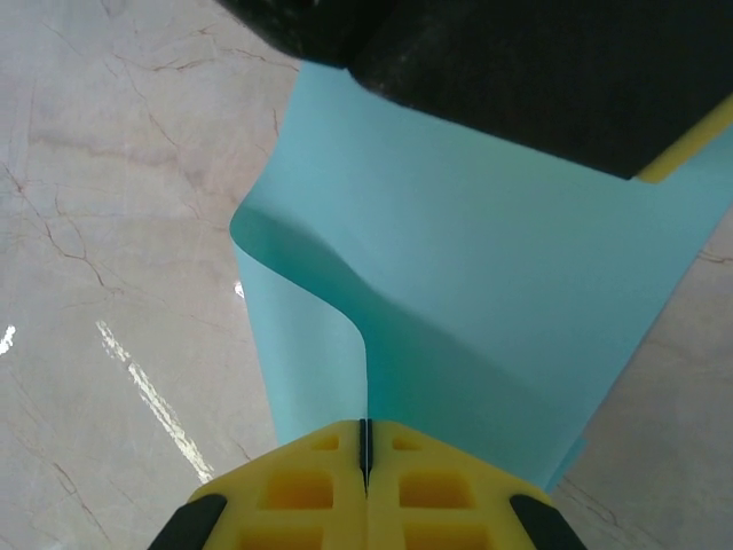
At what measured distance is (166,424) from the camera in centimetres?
13.3

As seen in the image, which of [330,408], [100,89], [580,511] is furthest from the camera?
[100,89]

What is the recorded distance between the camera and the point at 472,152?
0.099 metres

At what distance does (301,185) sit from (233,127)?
1.07 inches

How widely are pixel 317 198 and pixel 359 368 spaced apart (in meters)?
0.043

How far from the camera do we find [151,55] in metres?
0.133

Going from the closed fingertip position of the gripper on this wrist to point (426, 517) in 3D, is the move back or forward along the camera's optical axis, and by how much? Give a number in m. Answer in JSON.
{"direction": "back", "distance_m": 0.034}

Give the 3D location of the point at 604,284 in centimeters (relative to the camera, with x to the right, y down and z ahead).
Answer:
(4.9, 0.2, 9.0)

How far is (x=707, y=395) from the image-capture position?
0.274ft

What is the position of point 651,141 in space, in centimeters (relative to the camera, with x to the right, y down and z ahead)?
(3.3, -1.5, 5.0)

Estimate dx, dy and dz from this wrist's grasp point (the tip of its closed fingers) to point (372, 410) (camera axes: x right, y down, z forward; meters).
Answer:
(0.001, -0.003, 0.016)

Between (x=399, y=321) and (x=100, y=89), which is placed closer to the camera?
(x=399, y=321)

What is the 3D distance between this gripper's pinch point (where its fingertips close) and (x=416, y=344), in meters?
0.025

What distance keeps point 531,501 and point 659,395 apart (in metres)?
0.043

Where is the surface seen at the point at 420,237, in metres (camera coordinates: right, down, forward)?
(0.014, -0.009, 0.104)

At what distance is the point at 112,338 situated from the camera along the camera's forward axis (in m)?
0.140

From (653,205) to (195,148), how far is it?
114 millimetres

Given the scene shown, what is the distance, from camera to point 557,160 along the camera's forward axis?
93 mm

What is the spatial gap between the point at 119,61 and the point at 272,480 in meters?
0.134

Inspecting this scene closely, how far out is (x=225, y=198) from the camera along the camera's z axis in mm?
123

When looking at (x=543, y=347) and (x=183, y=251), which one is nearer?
(x=543, y=347)

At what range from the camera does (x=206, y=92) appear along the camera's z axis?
12.5 cm

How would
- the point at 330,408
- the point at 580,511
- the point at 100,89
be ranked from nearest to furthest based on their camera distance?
the point at 580,511 < the point at 330,408 < the point at 100,89

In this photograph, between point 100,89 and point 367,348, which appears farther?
point 100,89

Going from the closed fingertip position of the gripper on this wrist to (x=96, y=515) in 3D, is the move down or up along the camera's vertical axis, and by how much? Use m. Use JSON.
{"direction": "down", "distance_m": 0.042}

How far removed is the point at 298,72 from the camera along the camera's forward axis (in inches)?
4.51

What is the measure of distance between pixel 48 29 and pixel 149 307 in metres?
0.102
